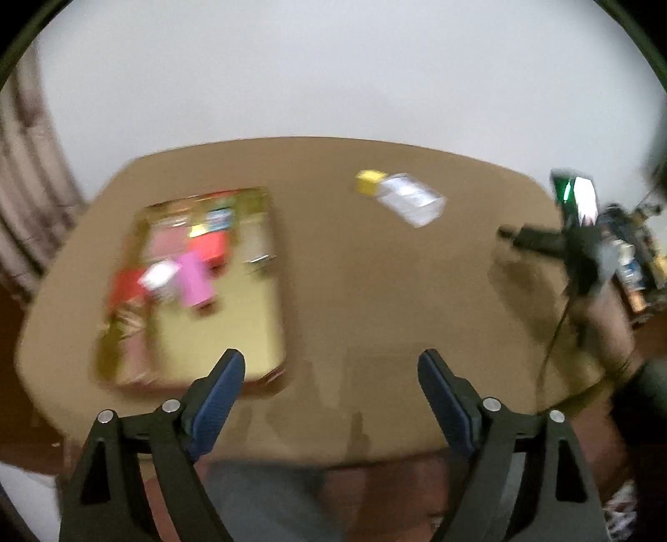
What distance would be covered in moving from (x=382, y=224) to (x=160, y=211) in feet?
0.959

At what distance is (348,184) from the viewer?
0.383 m

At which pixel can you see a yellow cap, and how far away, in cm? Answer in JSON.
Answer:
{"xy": [370, 183], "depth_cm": 35.3}

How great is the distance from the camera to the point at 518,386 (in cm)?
20.1

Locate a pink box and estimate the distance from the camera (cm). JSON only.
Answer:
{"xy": [193, 279], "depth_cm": 22.0}

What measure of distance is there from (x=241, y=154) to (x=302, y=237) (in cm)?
27.9

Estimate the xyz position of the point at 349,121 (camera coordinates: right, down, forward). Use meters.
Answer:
(0.042, -0.359, 0.487)

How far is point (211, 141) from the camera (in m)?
0.493

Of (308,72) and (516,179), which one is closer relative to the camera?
(308,72)

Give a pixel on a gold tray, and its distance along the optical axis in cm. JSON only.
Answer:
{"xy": [234, 333], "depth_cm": 22.2}

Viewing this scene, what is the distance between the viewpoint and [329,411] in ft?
0.620

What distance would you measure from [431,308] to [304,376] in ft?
0.477

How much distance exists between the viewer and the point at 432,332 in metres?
0.237

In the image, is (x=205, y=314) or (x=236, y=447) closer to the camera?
(x=236, y=447)

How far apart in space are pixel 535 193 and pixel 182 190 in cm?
79.8

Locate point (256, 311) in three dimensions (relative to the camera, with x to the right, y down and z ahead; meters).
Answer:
(-0.072, 0.027, 0.238)

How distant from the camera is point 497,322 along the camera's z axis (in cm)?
24.7

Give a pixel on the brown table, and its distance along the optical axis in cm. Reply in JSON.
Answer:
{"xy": [367, 292], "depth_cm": 26.1}

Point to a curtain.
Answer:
(25, 200)

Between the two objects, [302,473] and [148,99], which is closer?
[302,473]

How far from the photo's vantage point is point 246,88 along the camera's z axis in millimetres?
403

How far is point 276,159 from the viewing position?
0.427 meters
